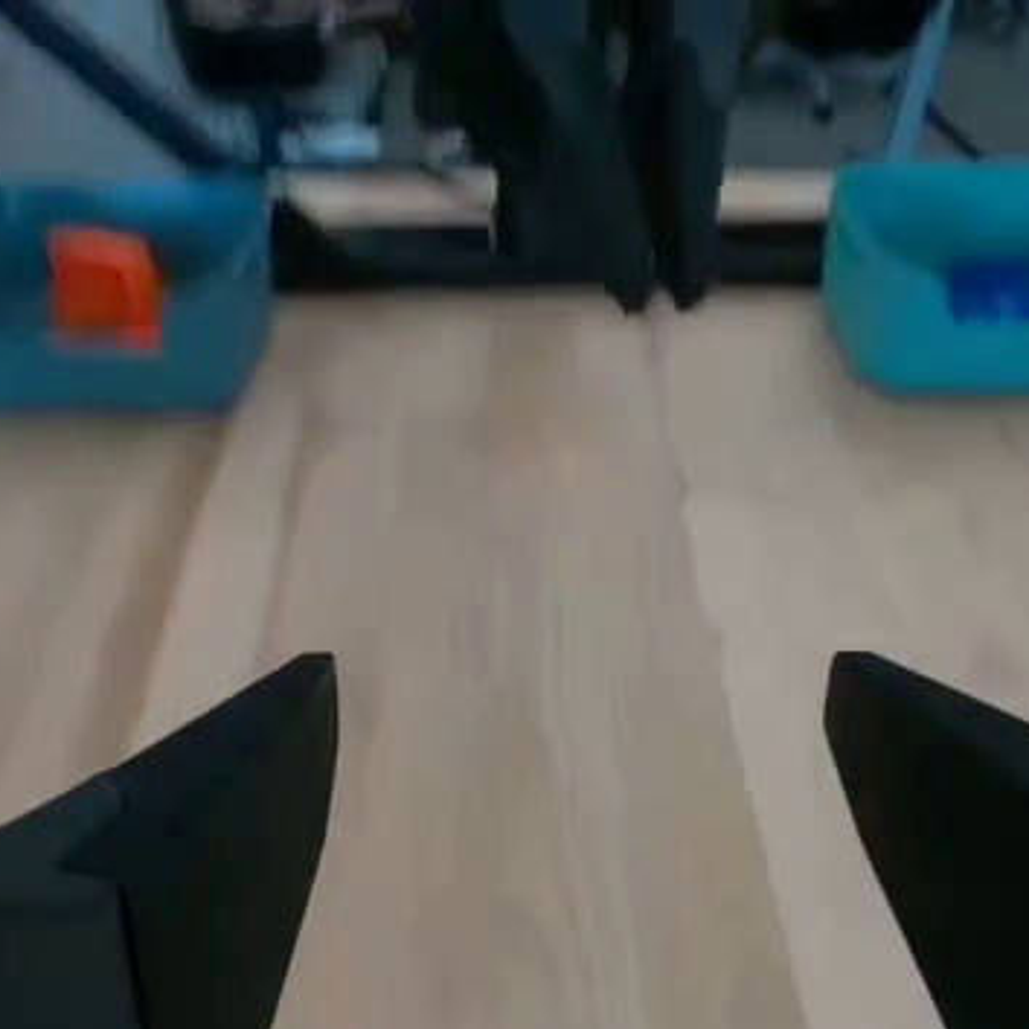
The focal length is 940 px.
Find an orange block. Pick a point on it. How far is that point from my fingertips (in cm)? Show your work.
Where the fingertips would meet: at (585, 691), depth ~ 10.9 cm
Orange block: at (103, 271), depth ~ 50.5 cm
Forward = object depth - fingertip depth = 50.5 - 10.9 = 39.6 cm
Right of the fingertips ~ -22.1 cm
Down from the fingertips ~ -15.8 cm
Total distance = sqrt(forward**2 + right**2 + down**2) = sqrt(39.6**2 + (-22.1)**2 + (-15.8)**2) = 48.0 cm
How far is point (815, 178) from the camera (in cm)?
69.8
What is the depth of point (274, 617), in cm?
39.6
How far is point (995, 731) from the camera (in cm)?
8.2
